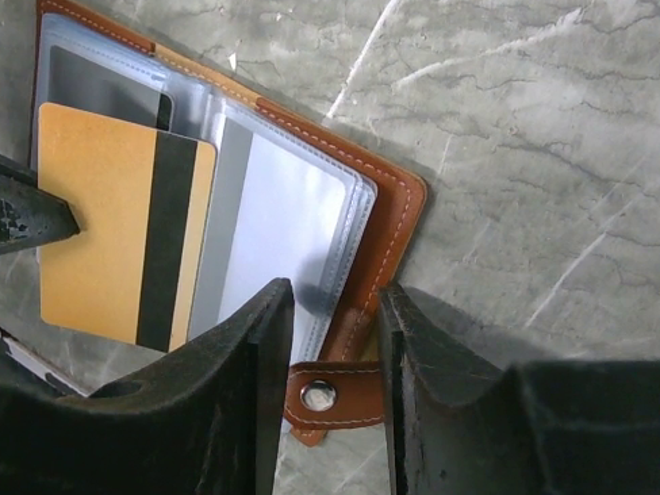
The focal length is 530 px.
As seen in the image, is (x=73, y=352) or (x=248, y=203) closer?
(x=248, y=203)

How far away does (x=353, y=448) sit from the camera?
0.18m

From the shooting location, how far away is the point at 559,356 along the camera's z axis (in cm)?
13.4

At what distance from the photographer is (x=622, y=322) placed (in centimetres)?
12.4

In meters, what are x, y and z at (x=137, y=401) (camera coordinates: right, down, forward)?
(-0.025, 0.020, 0.071)

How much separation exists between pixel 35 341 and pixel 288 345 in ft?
0.61

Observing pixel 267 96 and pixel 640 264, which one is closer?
pixel 640 264

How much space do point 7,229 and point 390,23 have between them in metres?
0.13

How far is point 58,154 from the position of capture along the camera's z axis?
0.17m

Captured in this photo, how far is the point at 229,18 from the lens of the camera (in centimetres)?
15.7

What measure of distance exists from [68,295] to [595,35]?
0.601ft

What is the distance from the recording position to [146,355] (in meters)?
0.22

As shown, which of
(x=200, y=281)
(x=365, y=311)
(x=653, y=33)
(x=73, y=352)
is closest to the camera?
(x=653, y=33)

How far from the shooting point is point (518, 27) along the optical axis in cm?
11.8

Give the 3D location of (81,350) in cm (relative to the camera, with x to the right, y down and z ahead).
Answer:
(-11.3, 4.7, 24.9)

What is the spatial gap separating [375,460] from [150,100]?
13.5 cm

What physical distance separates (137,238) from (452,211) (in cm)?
10.4

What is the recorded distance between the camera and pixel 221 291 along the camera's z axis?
178 millimetres

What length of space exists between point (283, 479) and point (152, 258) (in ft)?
0.31

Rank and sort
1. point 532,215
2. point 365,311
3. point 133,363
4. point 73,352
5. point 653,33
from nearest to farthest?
point 653,33 → point 532,215 → point 365,311 → point 133,363 → point 73,352

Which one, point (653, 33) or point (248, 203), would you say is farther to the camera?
point (248, 203)

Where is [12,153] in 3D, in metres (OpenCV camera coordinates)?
(-0.137, -0.041, 0.234)

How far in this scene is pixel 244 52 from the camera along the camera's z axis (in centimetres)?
15.8
